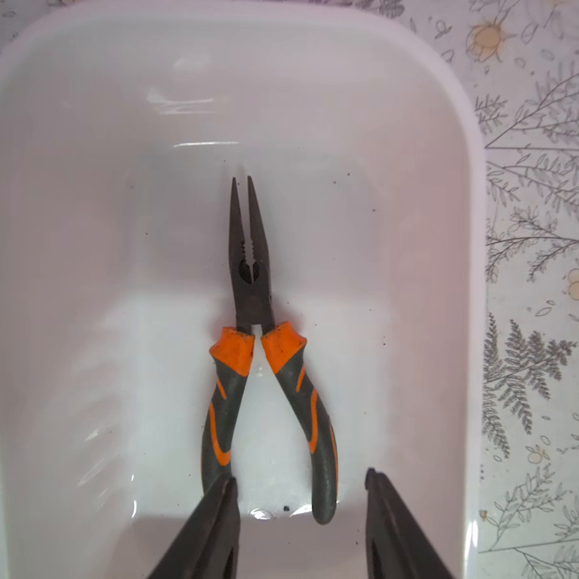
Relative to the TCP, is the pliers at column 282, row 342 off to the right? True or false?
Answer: False.
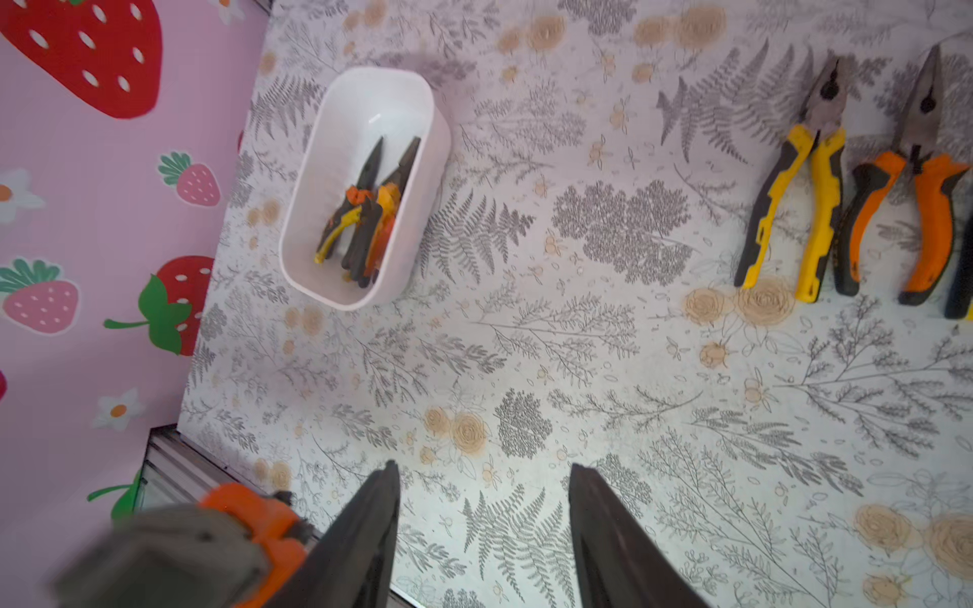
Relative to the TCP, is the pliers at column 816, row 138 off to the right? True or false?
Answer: True.
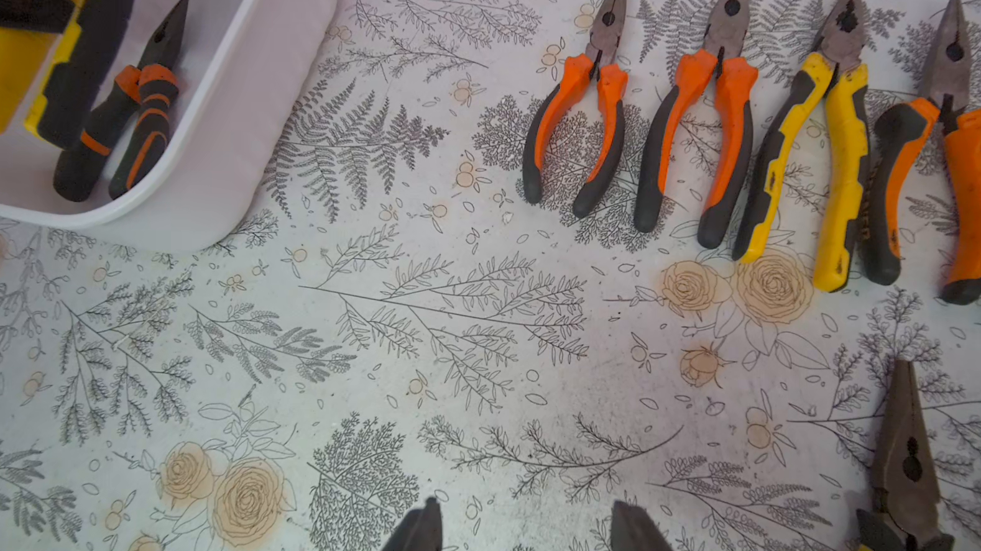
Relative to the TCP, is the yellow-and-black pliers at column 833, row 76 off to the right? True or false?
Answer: True.
